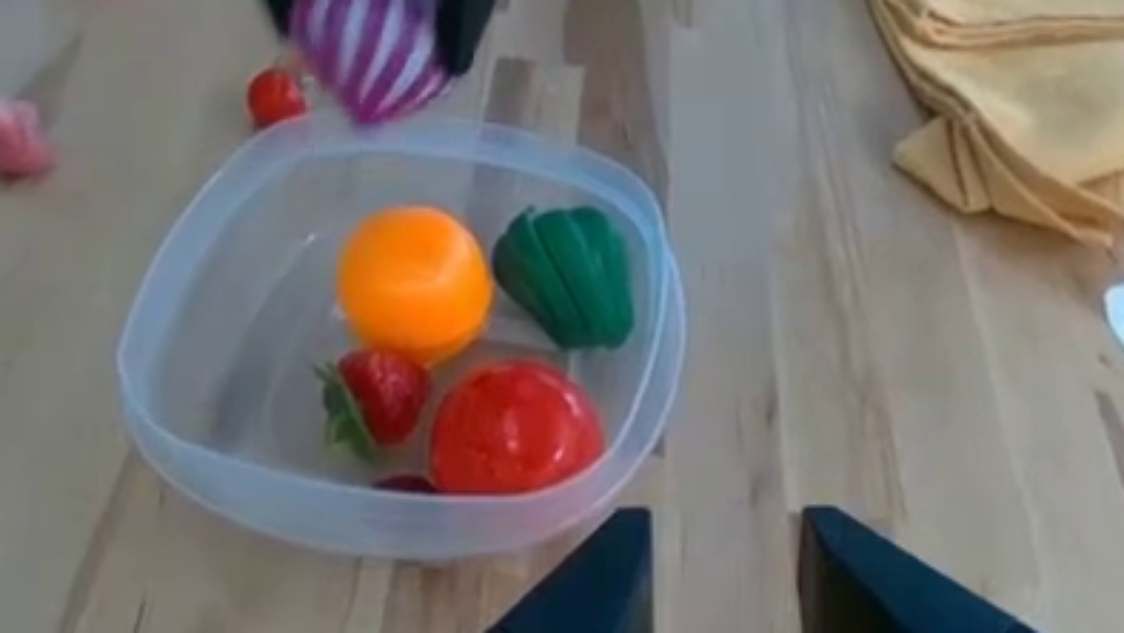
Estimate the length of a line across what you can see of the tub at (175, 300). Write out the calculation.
Actual span ~ 20.0 cm
Edge pixels: (130, 312), (684, 362)
Apparent span = sqrt((684 - 130)**2 + (362 - 312)**2) = 556 px
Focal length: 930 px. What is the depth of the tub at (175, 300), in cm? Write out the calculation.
Distance = focal length * actual span / apparent span = 930 * 20.0 / 556 = 33.5 cm
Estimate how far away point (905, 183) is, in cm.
44.3
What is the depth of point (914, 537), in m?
0.329
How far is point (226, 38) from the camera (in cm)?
43.9
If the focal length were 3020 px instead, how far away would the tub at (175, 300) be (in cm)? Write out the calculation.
Distance = focal length * actual span / apparent span = 3020 * 20.0 / 556 = 108.6 cm
